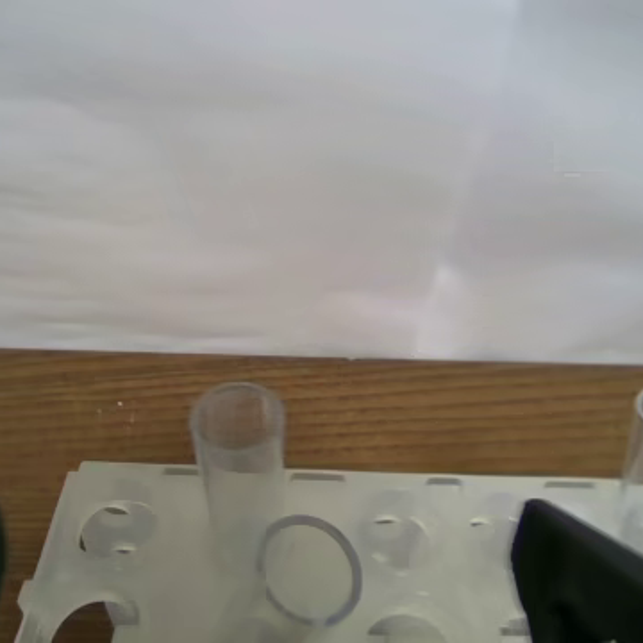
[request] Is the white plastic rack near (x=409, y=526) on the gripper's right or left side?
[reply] Right
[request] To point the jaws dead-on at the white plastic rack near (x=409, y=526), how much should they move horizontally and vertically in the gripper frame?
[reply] Right by 0.034 m; down by 0.025 m
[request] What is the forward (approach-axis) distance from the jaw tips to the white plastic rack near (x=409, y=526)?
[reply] 0.029 m
